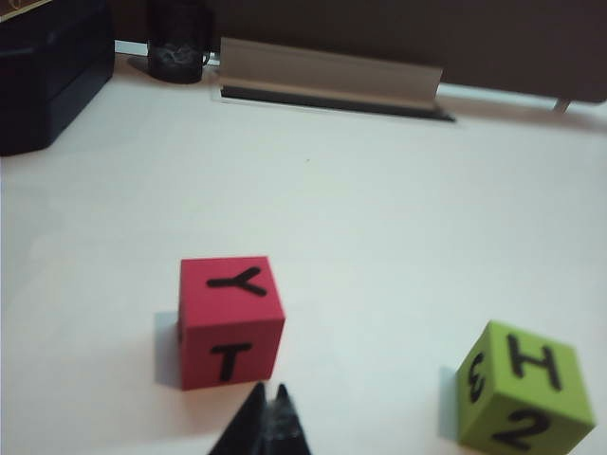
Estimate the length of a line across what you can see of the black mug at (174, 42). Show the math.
Physical span ≈ 7.9 cm
Edge pixels: (149, 42), (209, 42)
Apparent span = 209 - 149 = 60 px
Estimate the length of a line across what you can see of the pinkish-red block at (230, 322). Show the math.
Physical span ≈ 6.9 cm
Edge pixels: (228, 258), (233, 383)
Apparent span = sqrt((233 - 228)^2 + (383 - 258)^2) = 125 px
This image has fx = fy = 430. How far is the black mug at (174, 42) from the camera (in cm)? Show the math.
Depth = focal length * physical span / apparent span = 430 * 7.9 / 60 = 56.6 cm
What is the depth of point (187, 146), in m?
0.46
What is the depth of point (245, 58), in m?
0.65
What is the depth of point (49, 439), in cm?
20.1
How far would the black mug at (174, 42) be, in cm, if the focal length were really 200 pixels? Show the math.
Depth = focal length * physical span / apparent span = 200 * 7.9 / 60 = 26.3 cm
